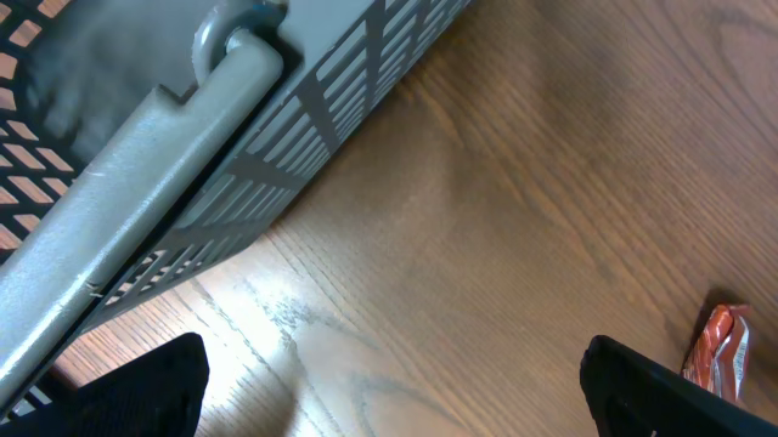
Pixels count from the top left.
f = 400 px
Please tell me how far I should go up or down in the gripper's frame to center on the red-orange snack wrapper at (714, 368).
Down 7.2 inches
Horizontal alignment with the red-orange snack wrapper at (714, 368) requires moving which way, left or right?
Right
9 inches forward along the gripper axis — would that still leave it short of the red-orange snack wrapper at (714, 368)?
No
